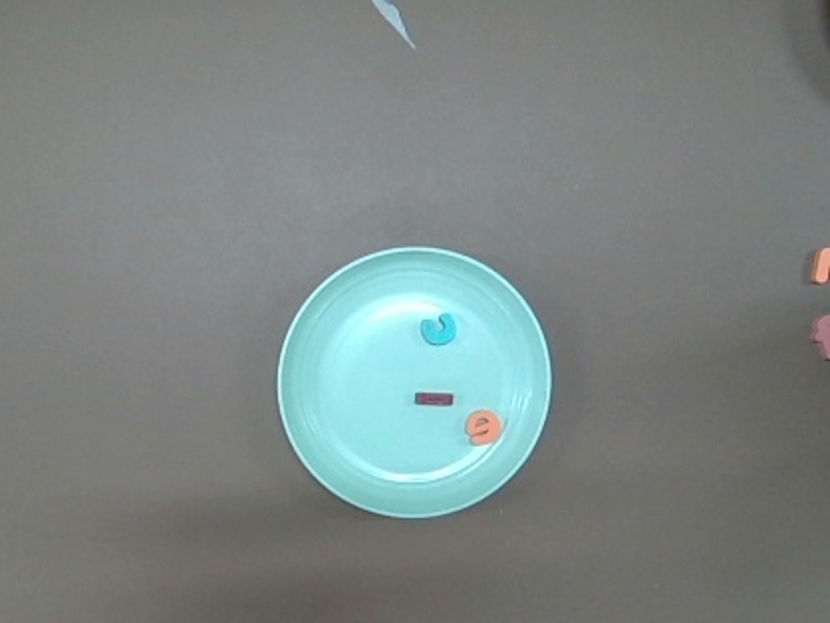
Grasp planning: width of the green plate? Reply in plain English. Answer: I'd estimate 19.6cm.
